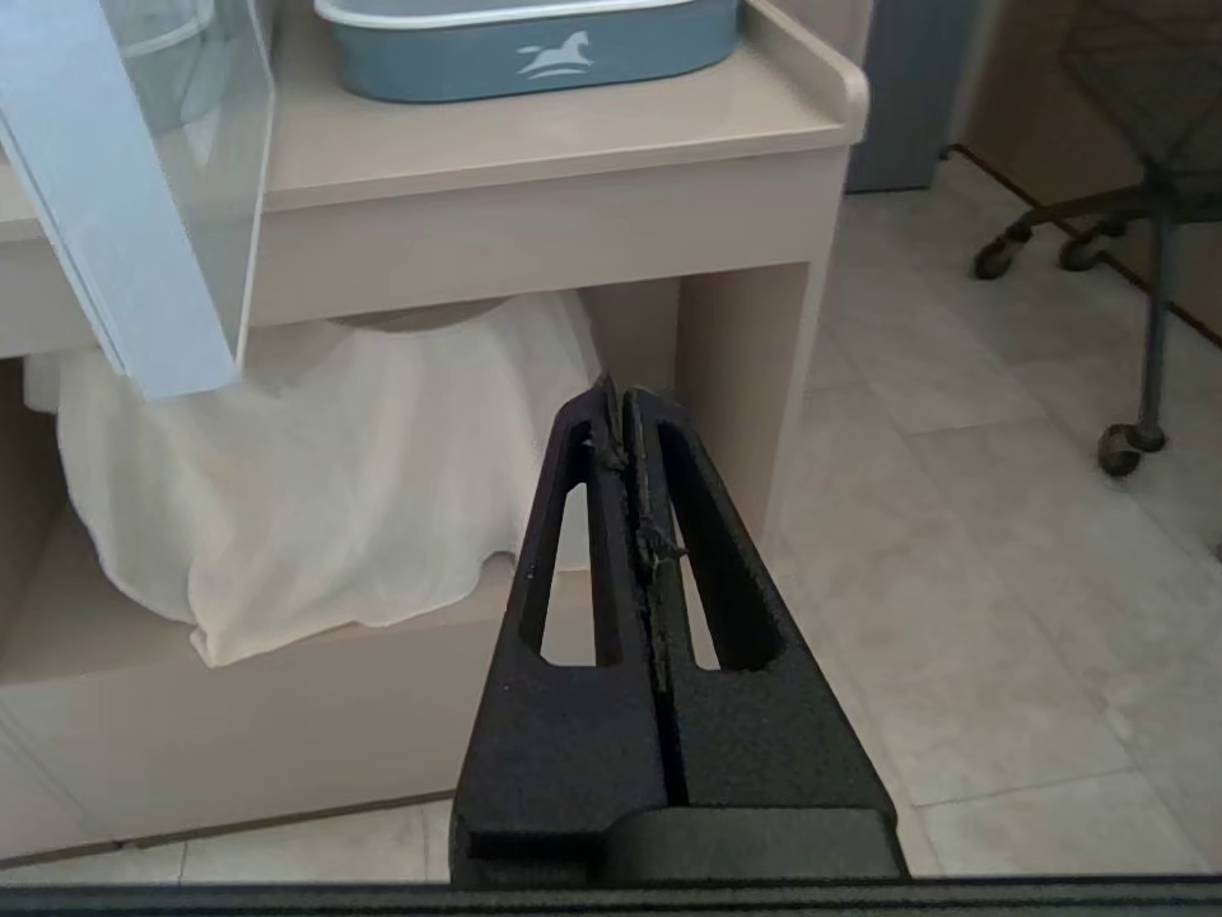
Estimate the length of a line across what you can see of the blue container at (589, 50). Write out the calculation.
Real size ≈ 30.4 cm
Endpoints: (339, 50), (731, 50)
Size in pixels = 731 - 339 = 392 px
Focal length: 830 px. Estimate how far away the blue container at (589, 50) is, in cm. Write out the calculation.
Distance = focal length × real size / size in pixels = 830 × 30.4 / 392 = 64.4 cm
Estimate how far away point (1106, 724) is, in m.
1.175
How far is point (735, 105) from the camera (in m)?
0.591
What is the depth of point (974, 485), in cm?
149.0
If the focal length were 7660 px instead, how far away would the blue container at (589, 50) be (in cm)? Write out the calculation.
Distance = focal length × real size / size in pixels = 7660 × 30.4 / 392 = 594.0 cm
